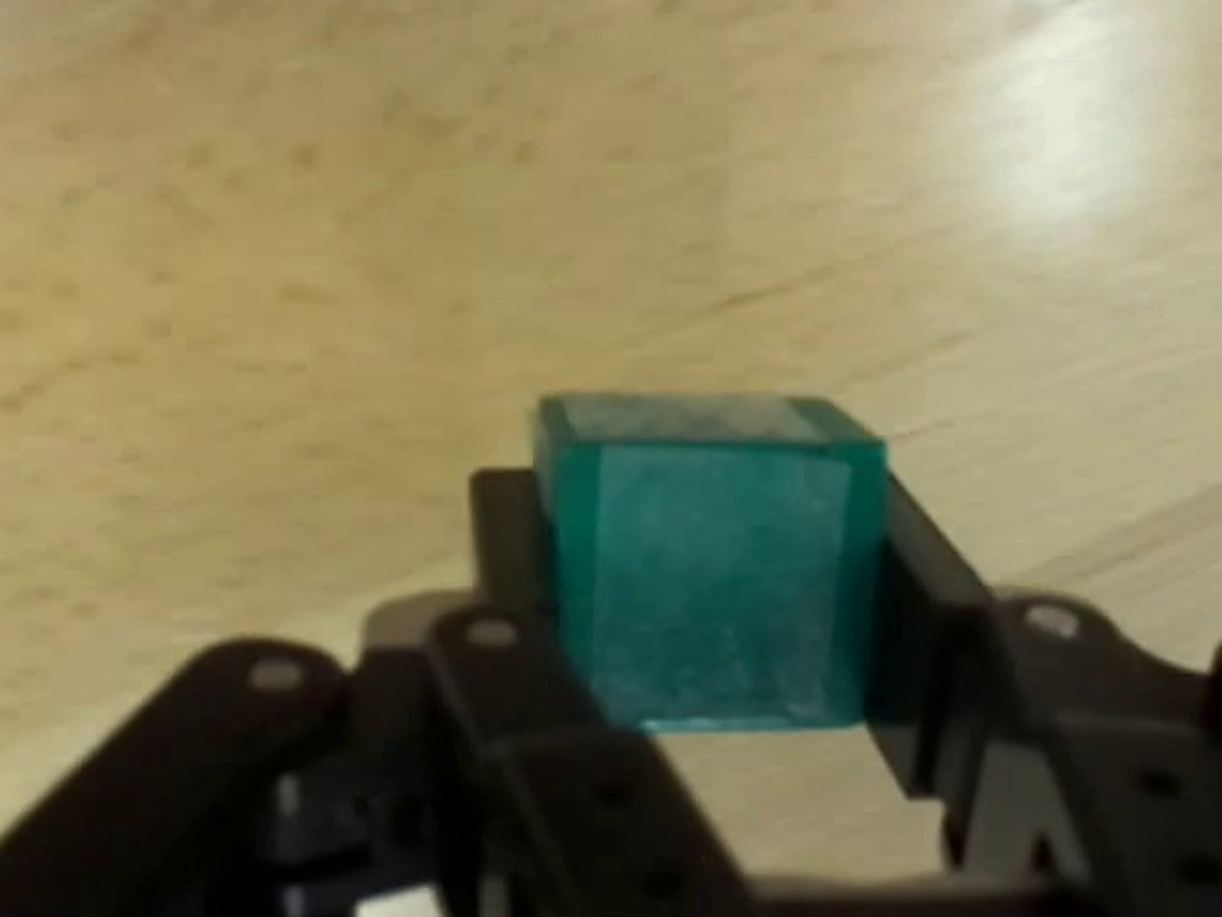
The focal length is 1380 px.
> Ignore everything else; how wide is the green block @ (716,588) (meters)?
0.034m
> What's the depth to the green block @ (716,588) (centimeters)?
14.1cm
